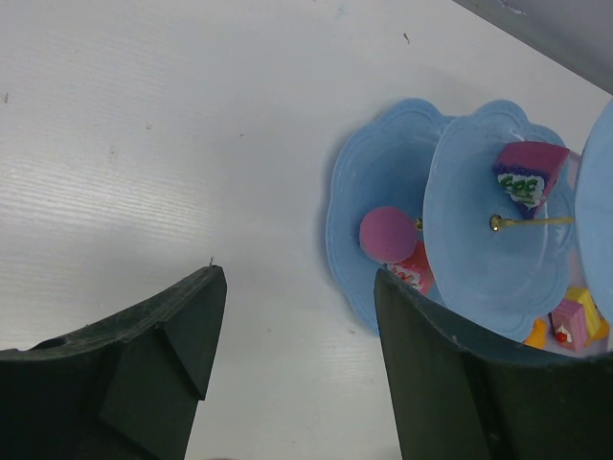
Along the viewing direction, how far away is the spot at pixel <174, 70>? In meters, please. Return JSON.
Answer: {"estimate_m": 0.303}
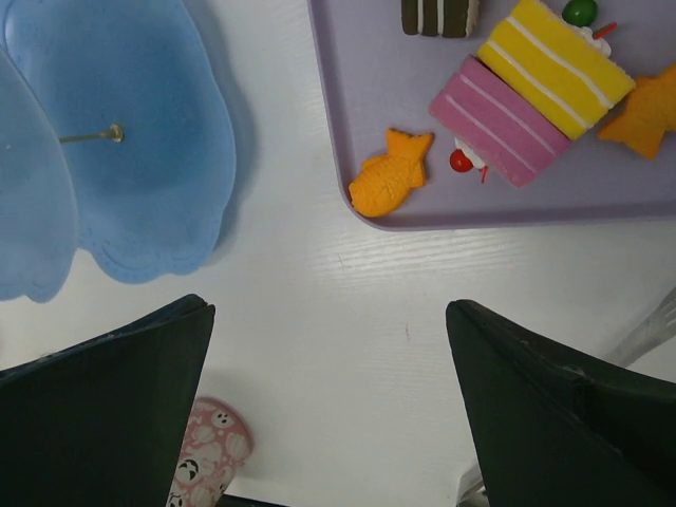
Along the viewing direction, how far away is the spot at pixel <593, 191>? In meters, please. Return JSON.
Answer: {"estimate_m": 0.224}
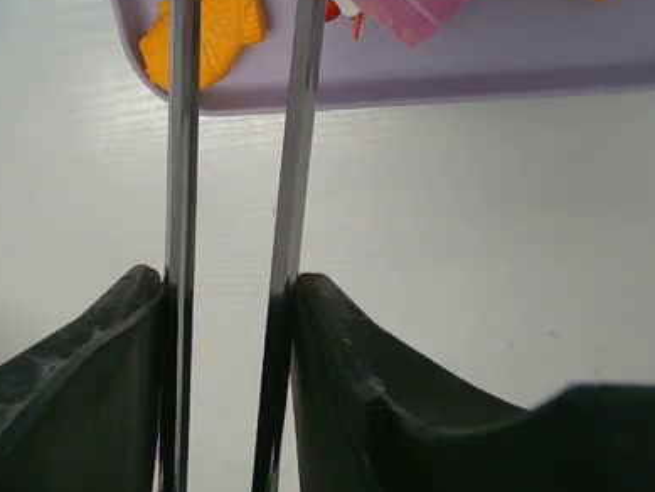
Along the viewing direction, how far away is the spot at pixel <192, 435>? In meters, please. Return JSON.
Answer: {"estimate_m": 0.384}
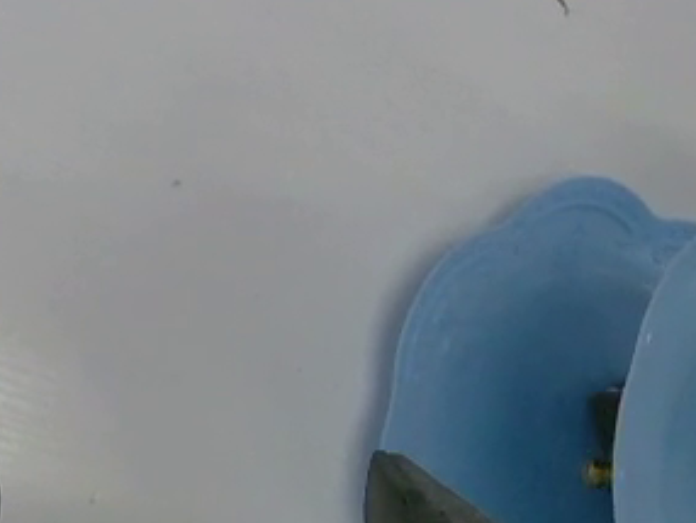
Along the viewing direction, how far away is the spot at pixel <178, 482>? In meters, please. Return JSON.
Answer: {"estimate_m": 0.351}
